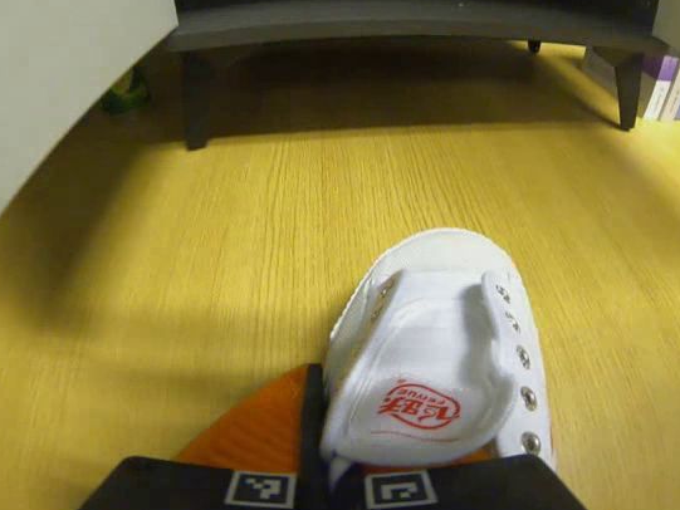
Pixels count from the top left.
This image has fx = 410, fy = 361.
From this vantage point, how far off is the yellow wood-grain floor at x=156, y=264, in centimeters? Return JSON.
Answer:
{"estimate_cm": 26.8}
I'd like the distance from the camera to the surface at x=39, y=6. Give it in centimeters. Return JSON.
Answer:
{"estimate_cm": 10.2}
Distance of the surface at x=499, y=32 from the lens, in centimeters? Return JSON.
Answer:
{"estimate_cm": 25.3}
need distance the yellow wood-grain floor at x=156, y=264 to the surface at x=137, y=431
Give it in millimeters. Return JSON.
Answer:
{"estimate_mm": 135}
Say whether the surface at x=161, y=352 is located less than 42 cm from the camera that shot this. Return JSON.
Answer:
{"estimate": true}
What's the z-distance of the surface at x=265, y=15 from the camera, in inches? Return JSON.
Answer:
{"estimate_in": 10.0}
